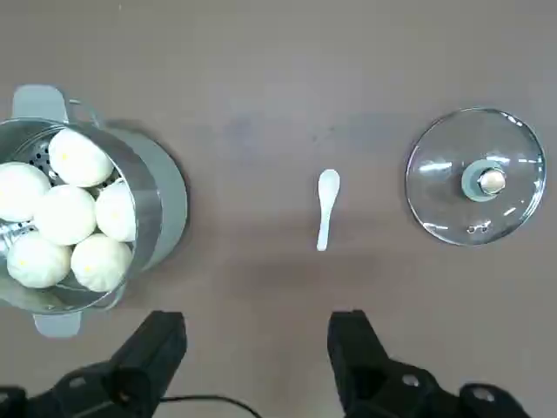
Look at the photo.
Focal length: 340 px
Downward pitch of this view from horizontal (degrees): 81 degrees
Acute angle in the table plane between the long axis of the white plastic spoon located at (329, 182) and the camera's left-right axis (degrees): 80 degrees
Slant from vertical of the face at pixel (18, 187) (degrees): 56 degrees
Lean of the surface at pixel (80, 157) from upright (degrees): 75 degrees
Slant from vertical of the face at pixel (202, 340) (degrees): 90 degrees
